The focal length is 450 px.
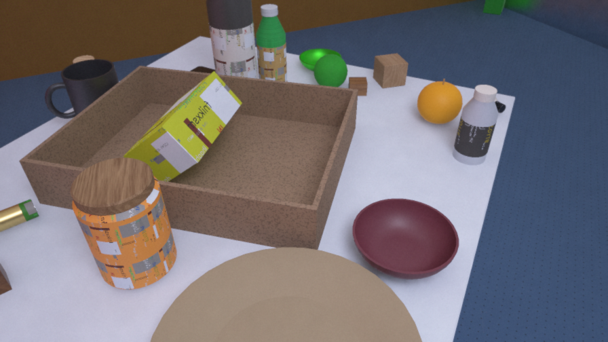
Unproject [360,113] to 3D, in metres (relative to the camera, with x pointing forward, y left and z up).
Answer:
(0.826, -0.104, 0.105)

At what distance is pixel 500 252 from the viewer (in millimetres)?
1485

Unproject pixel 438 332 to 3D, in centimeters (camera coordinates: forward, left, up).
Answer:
(47.0, -14.0, -16.9)

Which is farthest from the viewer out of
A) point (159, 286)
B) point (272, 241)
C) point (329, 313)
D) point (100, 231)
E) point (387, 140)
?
point (387, 140)

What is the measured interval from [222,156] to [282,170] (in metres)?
0.105

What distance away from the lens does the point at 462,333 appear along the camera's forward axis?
125.1 centimetres

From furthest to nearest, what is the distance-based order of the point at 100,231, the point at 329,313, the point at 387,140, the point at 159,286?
the point at 387,140, the point at 159,286, the point at 329,313, the point at 100,231

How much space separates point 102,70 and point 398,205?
57.5 cm

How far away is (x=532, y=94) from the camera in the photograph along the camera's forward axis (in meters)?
2.335

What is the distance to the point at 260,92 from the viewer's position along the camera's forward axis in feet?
2.570

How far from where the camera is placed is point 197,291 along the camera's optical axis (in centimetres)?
49.1

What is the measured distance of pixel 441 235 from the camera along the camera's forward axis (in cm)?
55.5

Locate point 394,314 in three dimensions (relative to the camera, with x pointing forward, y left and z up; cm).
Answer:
(46.7, -9.4, -14.8)

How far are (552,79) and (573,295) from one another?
153.2 cm

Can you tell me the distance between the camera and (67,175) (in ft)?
1.918

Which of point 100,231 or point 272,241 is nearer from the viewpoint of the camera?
point 100,231

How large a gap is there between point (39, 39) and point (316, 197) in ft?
8.382

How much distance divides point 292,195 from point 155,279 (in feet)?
0.712

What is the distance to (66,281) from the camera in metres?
0.528

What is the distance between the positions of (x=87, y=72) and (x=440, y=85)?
2.021ft

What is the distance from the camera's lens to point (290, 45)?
287.8cm

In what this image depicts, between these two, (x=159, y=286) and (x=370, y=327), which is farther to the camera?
(x=159, y=286)

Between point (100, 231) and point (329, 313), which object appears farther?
point (329, 313)
